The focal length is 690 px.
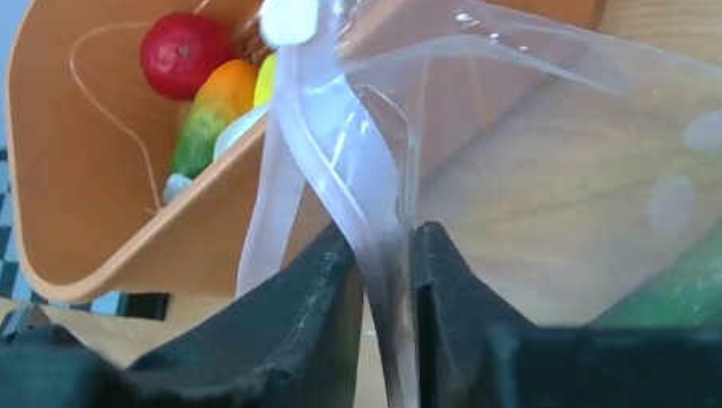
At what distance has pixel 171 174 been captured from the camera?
21.03 inches

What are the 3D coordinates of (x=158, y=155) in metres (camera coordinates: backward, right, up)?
(-0.568, -0.162, 0.041)

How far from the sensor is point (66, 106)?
0.531 m

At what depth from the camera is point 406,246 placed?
13.2 centimetres

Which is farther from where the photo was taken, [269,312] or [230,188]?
[230,188]

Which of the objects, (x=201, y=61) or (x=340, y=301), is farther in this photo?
(x=201, y=61)

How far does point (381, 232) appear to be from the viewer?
0.131 metres

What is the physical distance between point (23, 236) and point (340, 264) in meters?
0.375

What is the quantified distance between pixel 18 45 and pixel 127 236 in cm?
16.6

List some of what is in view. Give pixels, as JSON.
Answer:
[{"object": "zipper strip", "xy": [359, 158]}]

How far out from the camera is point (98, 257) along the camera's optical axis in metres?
0.463

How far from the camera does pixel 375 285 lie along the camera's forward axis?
0.126 metres

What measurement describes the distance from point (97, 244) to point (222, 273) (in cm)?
10.0

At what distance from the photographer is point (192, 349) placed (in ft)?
0.268

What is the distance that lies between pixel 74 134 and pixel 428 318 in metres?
0.486

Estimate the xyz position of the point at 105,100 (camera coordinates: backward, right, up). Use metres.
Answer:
(-0.557, -0.201, 0.083)

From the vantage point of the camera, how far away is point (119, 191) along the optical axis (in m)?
0.520

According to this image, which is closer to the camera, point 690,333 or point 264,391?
point 690,333
